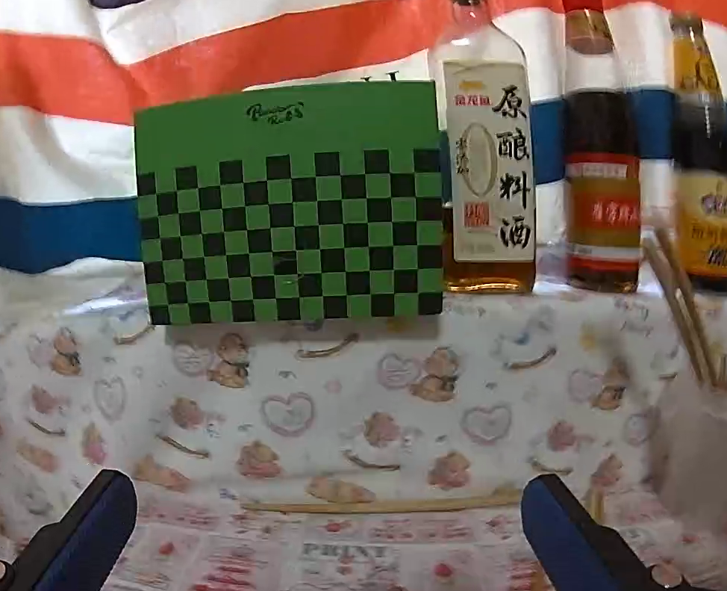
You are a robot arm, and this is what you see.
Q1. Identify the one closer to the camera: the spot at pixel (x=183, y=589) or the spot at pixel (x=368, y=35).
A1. the spot at pixel (x=183, y=589)

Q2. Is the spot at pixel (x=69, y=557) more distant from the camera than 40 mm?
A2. yes

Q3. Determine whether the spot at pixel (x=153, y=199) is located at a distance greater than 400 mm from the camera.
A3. no

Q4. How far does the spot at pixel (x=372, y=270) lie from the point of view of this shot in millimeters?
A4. around 251 mm

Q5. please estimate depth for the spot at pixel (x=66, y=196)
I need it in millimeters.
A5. around 283 mm

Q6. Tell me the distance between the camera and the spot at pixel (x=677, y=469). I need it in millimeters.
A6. around 252 mm

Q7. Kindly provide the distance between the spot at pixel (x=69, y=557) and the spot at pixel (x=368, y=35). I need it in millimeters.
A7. around 406 mm

